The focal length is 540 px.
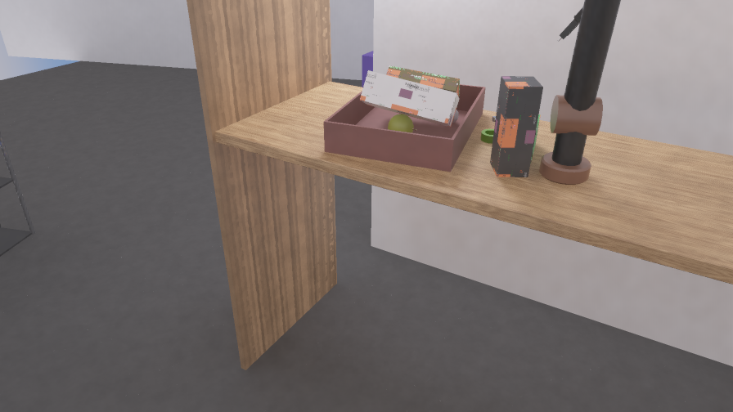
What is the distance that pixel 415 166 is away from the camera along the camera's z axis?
1.20 m

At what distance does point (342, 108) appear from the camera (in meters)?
1.31

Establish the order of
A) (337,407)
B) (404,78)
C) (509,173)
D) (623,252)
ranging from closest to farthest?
(623,252)
(509,173)
(404,78)
(337,407)

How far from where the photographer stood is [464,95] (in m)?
1.49

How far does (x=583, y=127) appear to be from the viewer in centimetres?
107.5

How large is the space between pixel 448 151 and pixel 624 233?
381mm

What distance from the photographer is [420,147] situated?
1.18 metres

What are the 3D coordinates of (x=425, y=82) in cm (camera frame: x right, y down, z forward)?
(14.8, -31.0, 135.4)

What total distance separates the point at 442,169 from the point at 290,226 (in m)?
0.75

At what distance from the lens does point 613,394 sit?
5.565ft

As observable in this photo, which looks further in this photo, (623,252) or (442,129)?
(442,129)

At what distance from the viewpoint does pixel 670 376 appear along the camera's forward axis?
5.780 ft

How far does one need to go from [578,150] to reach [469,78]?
0.81 m

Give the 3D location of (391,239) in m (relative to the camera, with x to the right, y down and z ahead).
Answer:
(0.108, 0.147, 2.341)

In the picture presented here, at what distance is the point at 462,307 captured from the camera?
2.05 meters

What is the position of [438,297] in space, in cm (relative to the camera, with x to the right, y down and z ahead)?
(27.8, 35.5, 210.8)

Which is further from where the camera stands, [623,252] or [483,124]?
[483,124]

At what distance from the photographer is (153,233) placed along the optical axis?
2499 millimetres

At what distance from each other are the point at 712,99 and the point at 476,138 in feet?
2.37

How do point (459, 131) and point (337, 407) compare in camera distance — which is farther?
point (337, 407)

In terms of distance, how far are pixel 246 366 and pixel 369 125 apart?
0.91 metres

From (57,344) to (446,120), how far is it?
1.56m

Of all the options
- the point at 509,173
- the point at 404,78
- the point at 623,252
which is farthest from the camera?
the point at 404,78
